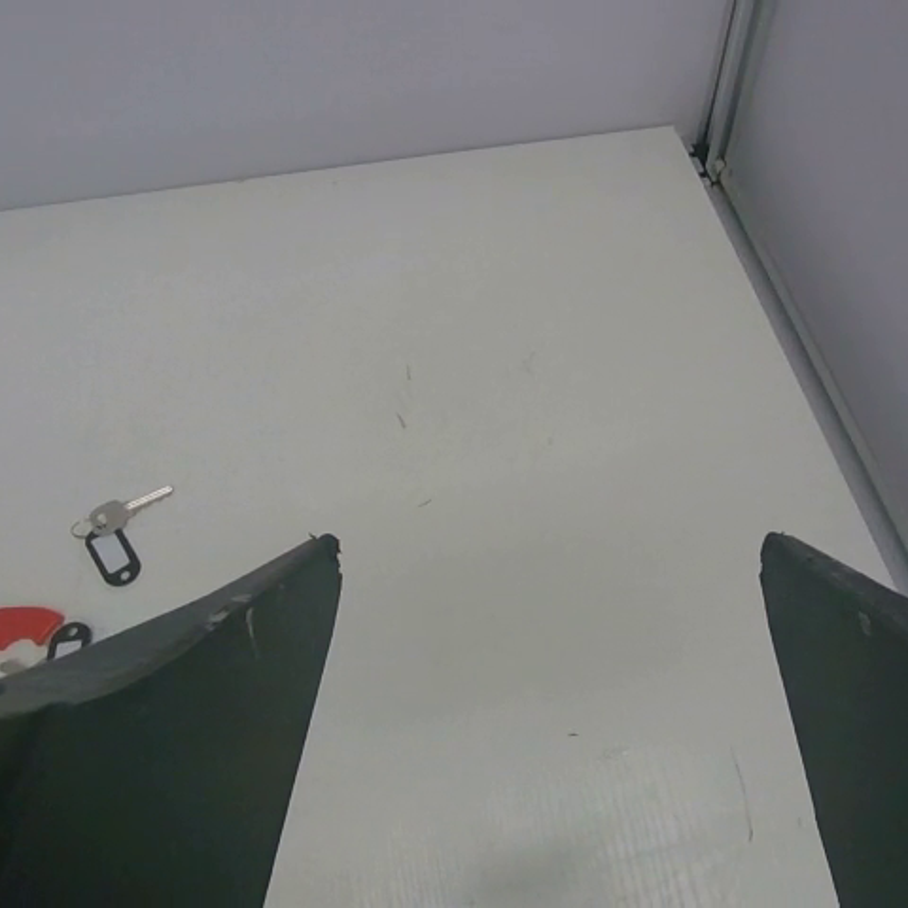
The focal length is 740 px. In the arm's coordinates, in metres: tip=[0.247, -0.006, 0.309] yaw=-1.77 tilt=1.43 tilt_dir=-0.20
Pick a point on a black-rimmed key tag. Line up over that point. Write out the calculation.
Black-rimmed key tag: at (112, 553)
Spot straight below the gripper: (544, 779)
Offset right in the picture ~ -0.274 m
Offset up in the picture ~ 0.131 m
Picture right, in the arm's axes = (cos(yaw), sin(yaw)) = (cos(-1.77), sin(-1.77)) = (-0.198, -0.980)
Picture up, in the arm's axes = (-sin(yaw), cos(yaw)) = (0.980, -0.198)
Move = offset right * picture right + offset up * picture up = -0.274 * (-0.198, -0.980) + 0.131 * (0.980, -0.198) = (0.183, 0.243) m
New position = tip + move = (0.247, -0.006) + (0.183, 0.243) = (0.430, 0.237) m
Length of the move = sqrt(0.183**2 + 0.243**2) = 0.304 m
Lined up already (within 0.02 m)? 0.304 >= 0.02, so no
